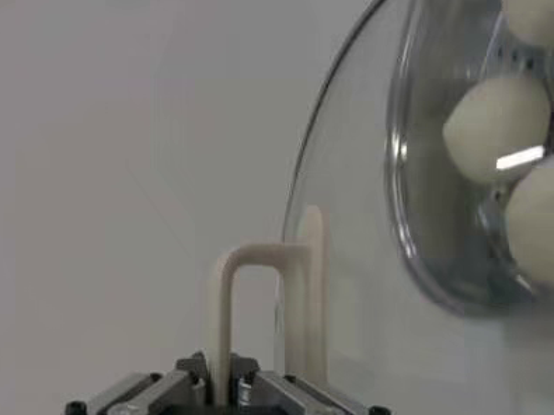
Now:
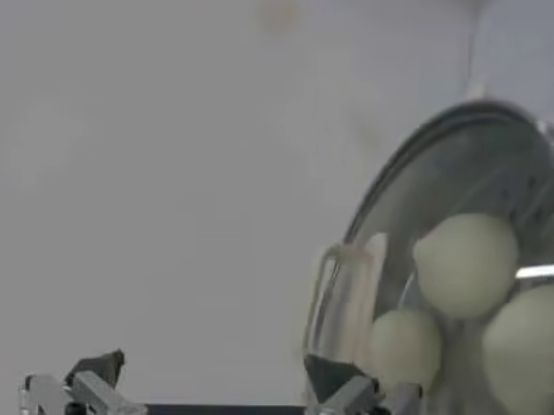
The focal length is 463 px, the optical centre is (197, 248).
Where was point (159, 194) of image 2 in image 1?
[177, 79]
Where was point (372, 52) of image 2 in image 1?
out of view
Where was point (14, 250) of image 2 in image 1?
[41, 168]
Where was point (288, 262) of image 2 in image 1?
[332, 119]
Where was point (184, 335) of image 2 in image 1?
[237, 218]
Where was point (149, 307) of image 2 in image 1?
[194, 197]
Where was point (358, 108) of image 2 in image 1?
out of view
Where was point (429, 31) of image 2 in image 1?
out of view
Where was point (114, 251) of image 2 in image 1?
[144, 148]
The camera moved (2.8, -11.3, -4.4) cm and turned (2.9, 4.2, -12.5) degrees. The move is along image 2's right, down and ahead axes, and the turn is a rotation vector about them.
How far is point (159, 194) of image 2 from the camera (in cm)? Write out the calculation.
In image 1: (177, 79)
Lens distortion: small
With the camera's turn undone = (177, 79) rotated by (-2.9, -4.2, 12.5) degrees = (178, 101)
Shift in y = 101 − 194 = -93 px
Pixels from centre = 101 − 248 = -147 px
Depth = (focal length × move down − pixels from centre × move ahead) / shift = (463 × (-11.3) − (-147) × (-4.4)) / (-93) = (-5231.9 − 646.8) / (-93) = -5878.7 / (-93) = 63.2 cm
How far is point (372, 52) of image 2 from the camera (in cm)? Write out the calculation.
In image 1: out of view, so can't triangulate
Depth by eye ≈ 69.6 cm
